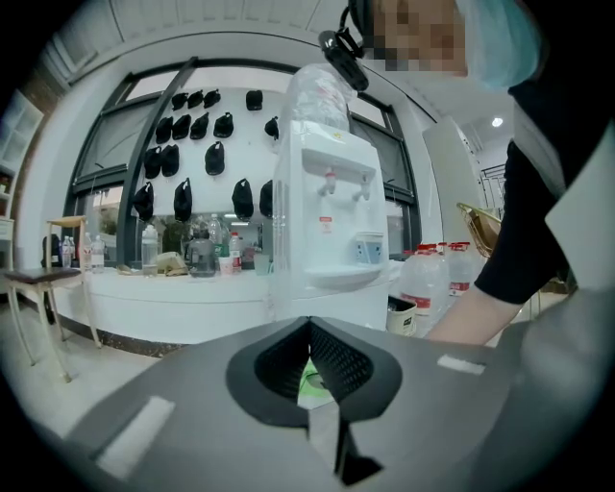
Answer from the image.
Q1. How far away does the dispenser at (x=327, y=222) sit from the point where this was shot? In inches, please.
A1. about 14.1 inches

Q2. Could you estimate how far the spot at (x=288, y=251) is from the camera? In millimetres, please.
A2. about 307 millimetres

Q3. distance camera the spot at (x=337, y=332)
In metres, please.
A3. about 0.077 metres

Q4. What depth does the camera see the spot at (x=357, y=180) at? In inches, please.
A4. about 15.5 inches

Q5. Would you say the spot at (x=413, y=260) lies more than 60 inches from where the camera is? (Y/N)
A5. N

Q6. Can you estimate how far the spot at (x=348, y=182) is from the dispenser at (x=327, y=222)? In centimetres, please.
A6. about 14.4 centimetres

